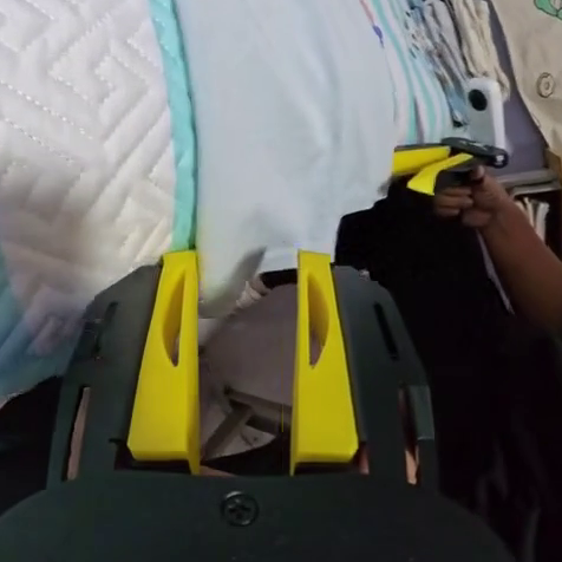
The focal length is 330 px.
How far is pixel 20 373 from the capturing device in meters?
0.104

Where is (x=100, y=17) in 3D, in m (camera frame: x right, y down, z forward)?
(-0.066, -0.099, 0.088)

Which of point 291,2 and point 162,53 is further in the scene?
point 291,2

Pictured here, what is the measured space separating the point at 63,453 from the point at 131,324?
0.131ft

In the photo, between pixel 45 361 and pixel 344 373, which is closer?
pixel 344 373

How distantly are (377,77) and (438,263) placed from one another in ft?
0.914

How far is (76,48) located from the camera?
8.3 centimetres

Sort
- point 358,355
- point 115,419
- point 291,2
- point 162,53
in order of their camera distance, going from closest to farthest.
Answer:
1. point 115,419
2. point 358,355
3. point 162,53
4. point 291,2

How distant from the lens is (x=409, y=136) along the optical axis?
1.492 ft

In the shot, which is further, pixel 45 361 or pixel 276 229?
pixel 276 229

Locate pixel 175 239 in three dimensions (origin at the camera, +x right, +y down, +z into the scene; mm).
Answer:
(-49, -19, 146)

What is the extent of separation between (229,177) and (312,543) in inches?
5.96

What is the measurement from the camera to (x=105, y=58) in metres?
0.093

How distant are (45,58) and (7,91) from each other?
18mm

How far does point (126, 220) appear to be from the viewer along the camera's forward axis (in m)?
0.121

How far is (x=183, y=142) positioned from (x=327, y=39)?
0.591ft

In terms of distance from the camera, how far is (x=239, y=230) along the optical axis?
17.6 centimetres

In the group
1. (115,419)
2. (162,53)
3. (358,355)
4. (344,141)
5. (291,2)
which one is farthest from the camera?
(344,141)

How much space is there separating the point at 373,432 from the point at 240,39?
7.27 inches

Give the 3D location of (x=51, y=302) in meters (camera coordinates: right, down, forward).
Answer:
(-0.084, 0.009, 0.104)

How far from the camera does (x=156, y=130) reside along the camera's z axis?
0.118 m

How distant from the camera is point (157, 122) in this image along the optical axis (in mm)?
118

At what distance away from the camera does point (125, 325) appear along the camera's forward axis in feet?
0.283
